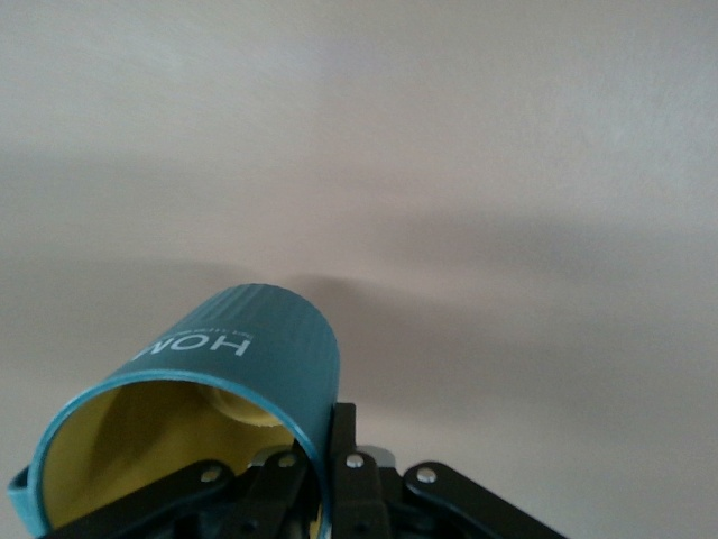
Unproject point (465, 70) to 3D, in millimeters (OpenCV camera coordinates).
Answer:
(55, -108, 232)

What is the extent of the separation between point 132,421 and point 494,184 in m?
0.214

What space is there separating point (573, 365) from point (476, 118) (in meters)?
0.169

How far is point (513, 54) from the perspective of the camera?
0.230 m

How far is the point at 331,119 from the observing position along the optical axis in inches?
9.44

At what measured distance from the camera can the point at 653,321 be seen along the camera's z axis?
27.2 cm

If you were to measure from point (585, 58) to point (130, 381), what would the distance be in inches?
10.15

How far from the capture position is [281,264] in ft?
0.864

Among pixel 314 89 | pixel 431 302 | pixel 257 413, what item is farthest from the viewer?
pixel 431 302

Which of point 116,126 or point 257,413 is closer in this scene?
point 257,413

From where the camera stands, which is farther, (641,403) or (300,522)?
(641,403)

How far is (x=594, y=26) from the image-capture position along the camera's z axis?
226 millimetres

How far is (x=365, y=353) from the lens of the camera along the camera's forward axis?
280 millimetres

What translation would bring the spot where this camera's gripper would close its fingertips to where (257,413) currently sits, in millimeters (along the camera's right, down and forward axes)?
(-40, 10, 48)

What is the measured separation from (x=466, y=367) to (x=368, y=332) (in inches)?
2.69

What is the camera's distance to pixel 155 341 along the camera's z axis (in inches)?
5.56

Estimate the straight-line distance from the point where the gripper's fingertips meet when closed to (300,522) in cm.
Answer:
5.4

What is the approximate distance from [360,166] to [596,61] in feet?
0.453

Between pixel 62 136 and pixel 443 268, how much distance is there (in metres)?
0.232

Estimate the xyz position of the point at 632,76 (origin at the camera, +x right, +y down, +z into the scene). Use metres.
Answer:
(0.146, -0.105, 0.232)

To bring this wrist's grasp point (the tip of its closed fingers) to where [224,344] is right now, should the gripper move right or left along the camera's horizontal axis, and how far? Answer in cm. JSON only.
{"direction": "left", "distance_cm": 3.1}

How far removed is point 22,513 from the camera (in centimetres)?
13.0

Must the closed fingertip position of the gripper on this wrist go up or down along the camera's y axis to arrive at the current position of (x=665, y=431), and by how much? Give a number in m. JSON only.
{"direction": "down", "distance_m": 0.050}

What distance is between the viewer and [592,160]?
0.803 feet

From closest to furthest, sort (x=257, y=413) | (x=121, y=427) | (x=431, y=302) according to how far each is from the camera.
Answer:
1. (x=121, y=427)
2. (x=257, y=413)
3. (x=431, y=302)

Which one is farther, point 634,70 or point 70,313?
point 70,313

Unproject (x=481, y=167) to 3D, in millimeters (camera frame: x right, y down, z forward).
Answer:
(68, -59, 247)
